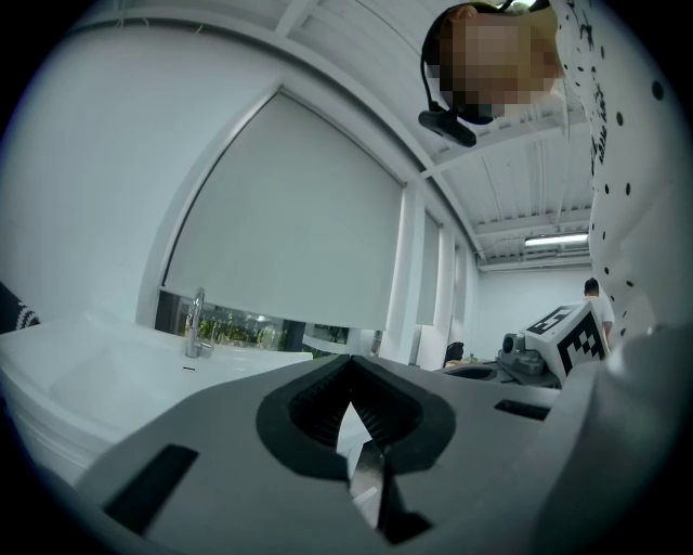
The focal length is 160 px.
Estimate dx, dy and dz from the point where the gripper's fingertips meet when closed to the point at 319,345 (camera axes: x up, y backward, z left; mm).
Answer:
(-605, -1321, 259)

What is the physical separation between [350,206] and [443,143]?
4.369ft

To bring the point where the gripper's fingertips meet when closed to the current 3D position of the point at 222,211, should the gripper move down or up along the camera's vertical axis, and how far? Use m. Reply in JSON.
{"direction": "up", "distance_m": 0.362}

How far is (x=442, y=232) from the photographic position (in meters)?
2.195

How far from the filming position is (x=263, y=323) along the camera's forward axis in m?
0.965

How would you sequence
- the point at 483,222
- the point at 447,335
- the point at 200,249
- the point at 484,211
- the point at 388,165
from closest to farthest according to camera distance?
the point at 200,249 < the point at 388,165 < the point at 447,335 < the point at 484,211 < the point at 483,222

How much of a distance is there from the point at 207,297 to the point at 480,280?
4.397 m

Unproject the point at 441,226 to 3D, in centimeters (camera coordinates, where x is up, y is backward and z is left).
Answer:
(72.6, -221.7, -141.9)

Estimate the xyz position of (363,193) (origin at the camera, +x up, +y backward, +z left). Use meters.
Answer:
(0.661, -1.256, -0.132)

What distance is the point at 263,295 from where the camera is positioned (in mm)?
788

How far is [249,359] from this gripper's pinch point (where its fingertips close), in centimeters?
65.9

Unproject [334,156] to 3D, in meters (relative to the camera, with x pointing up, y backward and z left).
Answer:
(0.897, -1.089, 0.099)

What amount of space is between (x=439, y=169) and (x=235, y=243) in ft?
6.497

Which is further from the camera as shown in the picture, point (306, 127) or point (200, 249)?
point (306, 127)

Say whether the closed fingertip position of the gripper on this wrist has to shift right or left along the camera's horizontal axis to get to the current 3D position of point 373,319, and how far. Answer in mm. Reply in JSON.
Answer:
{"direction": "right", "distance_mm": 199}

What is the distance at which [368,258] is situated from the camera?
126.2 cm

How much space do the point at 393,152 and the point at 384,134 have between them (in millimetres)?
184

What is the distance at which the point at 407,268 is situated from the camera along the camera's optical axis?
138.2 cm

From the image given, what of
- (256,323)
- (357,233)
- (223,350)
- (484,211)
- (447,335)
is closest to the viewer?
(223,350)

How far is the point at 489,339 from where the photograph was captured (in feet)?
8.548

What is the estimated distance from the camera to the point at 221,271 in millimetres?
667

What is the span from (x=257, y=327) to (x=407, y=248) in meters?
1.359

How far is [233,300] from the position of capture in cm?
69.5

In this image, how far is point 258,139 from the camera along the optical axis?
0.748m

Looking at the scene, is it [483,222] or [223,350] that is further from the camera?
[483,222]

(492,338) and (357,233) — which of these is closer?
(357,233)

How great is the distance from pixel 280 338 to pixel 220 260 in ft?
2.046
